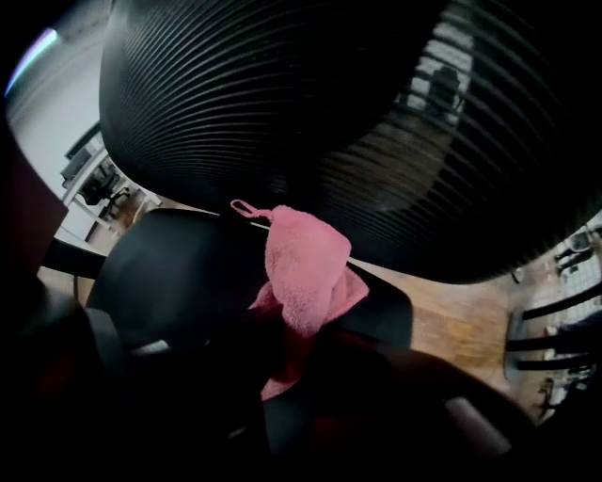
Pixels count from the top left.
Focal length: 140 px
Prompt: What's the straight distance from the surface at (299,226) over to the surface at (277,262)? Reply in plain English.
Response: roughly 29 mm

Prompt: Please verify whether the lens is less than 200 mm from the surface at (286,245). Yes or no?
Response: Yes.

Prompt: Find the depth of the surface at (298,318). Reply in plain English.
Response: That's 84 mm.

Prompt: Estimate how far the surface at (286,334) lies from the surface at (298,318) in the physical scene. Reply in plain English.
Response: My estimate is 17 mm.

